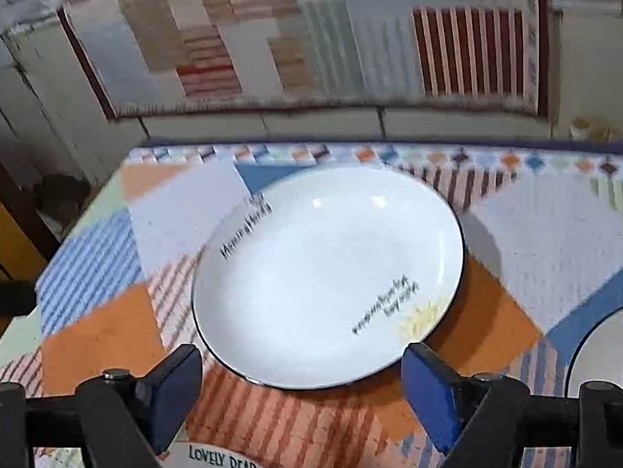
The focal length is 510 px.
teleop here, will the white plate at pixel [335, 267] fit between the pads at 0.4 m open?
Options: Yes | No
Yes
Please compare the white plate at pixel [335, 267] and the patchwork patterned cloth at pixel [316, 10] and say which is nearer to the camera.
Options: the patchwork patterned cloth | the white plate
the white plate
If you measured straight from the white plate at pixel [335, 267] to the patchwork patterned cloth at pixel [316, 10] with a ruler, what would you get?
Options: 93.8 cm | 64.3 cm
93.8 cm
